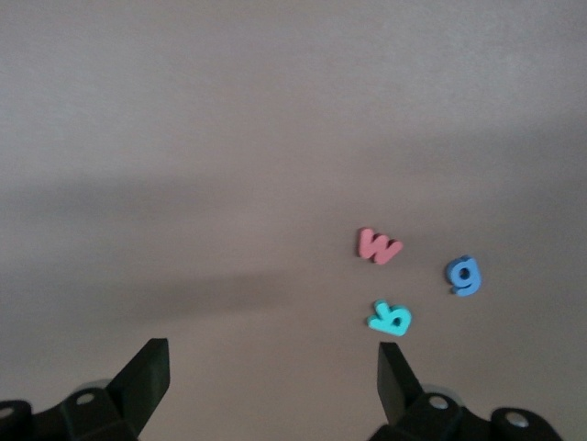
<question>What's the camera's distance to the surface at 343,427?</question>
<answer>35.2 centimeters</answer>
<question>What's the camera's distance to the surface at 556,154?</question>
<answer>28.6 centimeters</answer>
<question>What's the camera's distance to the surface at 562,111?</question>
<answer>27.7 centimeters</answer>
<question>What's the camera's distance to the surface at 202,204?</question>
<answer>28.5 centimeters</answer>
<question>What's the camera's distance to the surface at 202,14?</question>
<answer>24.7 centimeters</answer>
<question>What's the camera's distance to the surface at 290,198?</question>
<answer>28.7 centimeters</answer>
